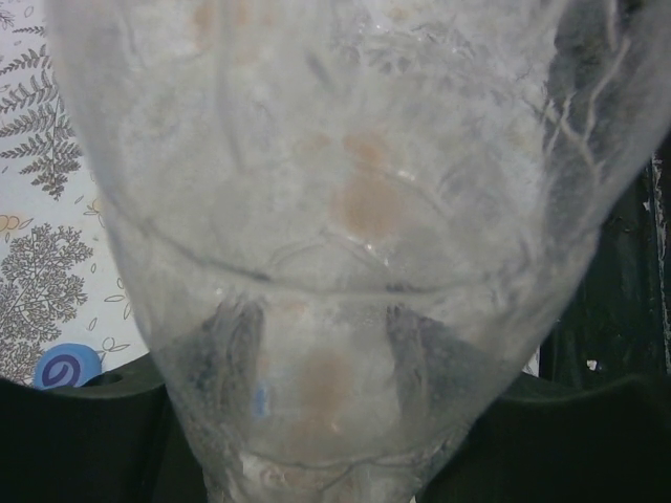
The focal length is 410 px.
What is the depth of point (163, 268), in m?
0.25
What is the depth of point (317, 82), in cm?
29.8
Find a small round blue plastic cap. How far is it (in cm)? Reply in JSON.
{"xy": [68, 364], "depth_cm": 21.1}
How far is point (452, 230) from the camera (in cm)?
25.9
